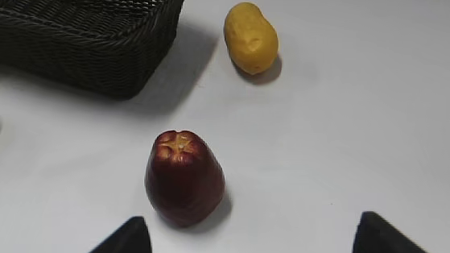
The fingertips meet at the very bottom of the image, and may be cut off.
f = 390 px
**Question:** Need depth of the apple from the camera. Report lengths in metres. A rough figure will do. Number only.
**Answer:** 0.33

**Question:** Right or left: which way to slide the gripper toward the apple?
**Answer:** left

